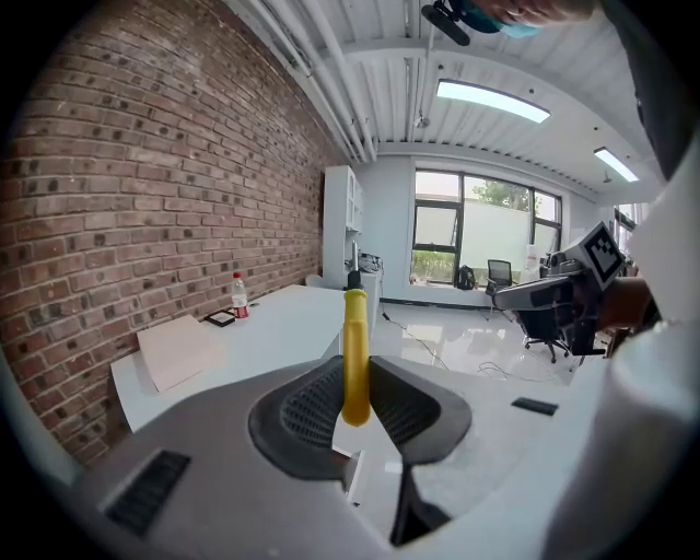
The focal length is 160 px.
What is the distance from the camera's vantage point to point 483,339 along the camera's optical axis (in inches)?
69.05

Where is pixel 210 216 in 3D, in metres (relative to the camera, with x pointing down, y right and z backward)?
(-0.291, -0.671, -0.602)

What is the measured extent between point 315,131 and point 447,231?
2.73 meters

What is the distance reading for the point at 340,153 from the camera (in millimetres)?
2097

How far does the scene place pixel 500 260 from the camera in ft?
8.10

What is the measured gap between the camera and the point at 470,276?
270.5cm

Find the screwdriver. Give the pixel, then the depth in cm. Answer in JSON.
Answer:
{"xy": [354, 350], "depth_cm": 10.6}

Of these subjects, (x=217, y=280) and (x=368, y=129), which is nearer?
(x=217, y=280)

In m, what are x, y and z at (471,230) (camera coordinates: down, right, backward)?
(-0.920, 2.283, -2.717)

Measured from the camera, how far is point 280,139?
3.050ft

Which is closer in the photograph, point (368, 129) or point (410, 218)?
point (368, 129)

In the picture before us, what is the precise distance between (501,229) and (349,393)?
3.99m

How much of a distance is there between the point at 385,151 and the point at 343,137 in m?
0.97

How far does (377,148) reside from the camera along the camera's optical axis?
242.4 cm

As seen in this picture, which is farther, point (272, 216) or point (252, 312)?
point (272, 216)

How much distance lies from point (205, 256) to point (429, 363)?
1883 mm

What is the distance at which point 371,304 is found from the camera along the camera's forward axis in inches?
68.47

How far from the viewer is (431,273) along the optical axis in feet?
10.01
